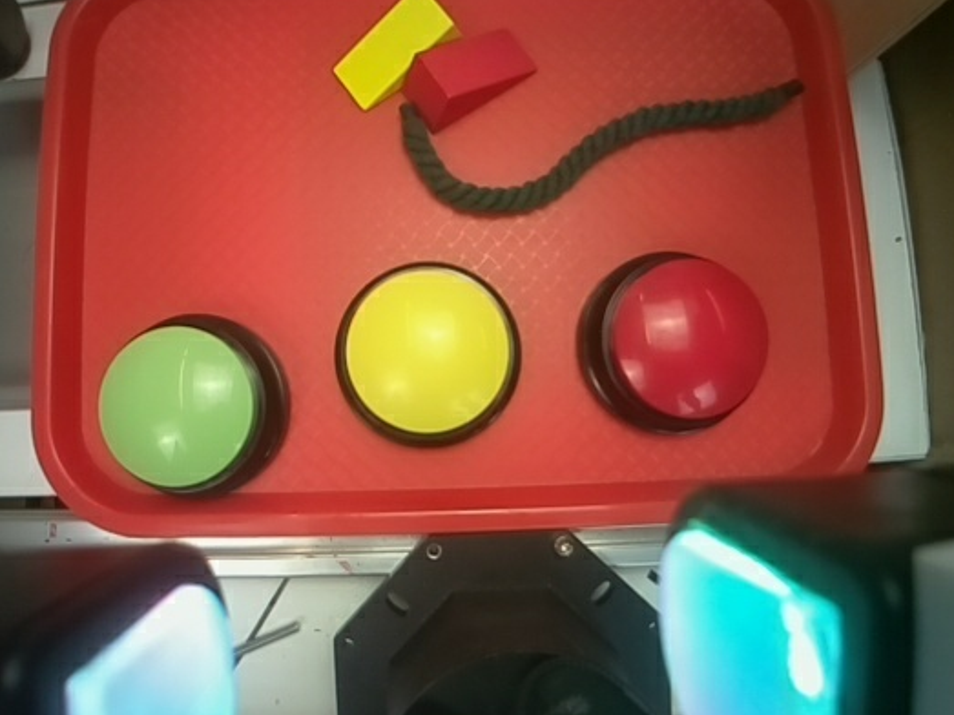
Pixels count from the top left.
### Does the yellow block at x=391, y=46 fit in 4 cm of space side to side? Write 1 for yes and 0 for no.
1

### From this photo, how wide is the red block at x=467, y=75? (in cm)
3.4

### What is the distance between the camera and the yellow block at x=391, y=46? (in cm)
29.5

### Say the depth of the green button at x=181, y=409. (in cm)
25.0

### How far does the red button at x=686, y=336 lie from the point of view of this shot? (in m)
0.264

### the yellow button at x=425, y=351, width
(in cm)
7.8

